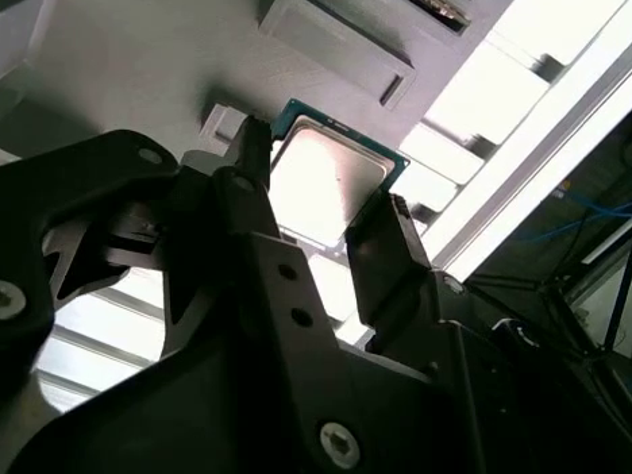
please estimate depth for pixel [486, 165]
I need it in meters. 0.241
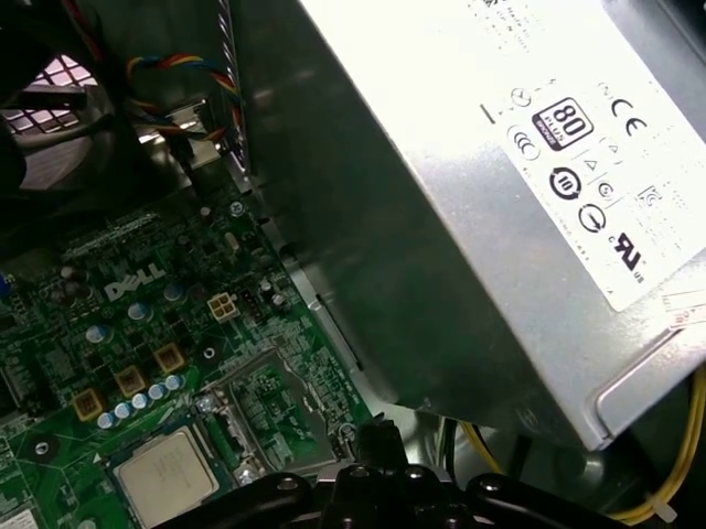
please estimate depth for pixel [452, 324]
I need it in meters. 0.095
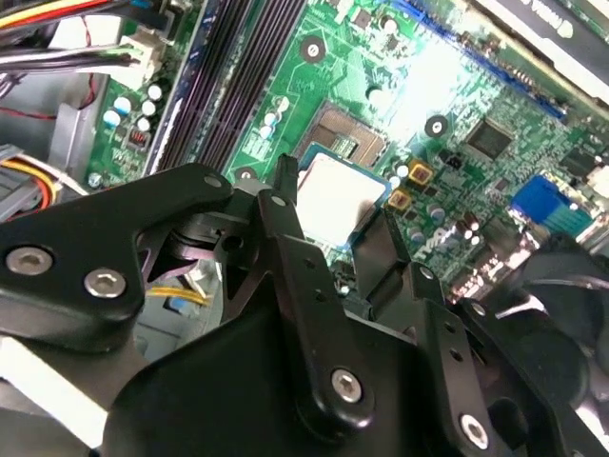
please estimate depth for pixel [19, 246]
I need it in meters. 0.063
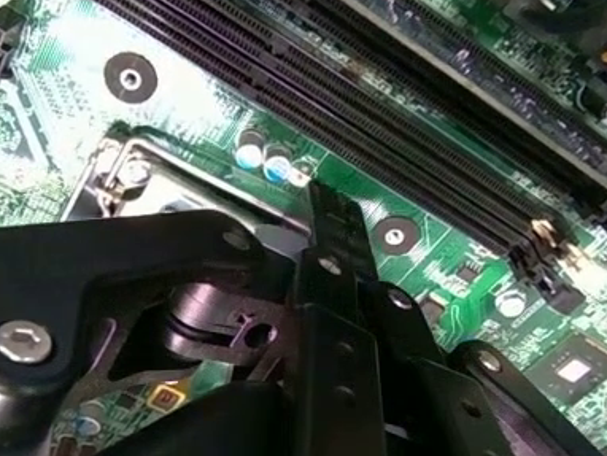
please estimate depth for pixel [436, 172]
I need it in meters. 0.147
